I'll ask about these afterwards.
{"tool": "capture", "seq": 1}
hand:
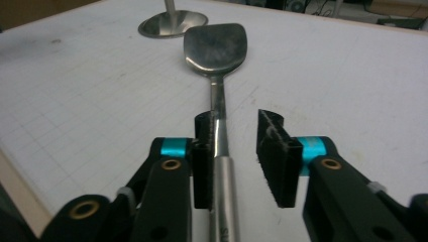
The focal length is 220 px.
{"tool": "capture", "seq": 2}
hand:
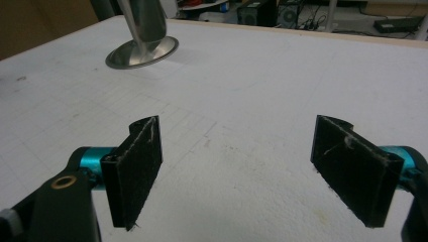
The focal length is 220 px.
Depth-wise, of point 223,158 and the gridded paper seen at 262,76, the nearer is point 223,158.
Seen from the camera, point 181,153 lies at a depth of 21.9 cm.
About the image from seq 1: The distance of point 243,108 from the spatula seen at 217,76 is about 7.1 cm.
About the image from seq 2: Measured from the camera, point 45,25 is 155.6 cm away.
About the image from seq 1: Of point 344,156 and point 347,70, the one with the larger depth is point 347,70.
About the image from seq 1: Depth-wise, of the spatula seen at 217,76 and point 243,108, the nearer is point 243,108.
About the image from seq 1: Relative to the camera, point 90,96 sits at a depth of 29.1 cm.
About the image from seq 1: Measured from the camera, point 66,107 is 27.8 cm away.
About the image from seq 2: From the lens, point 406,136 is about 19.6 cm away.
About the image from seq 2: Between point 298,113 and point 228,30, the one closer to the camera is point 298,113.
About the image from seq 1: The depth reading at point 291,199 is 7.9 cm.
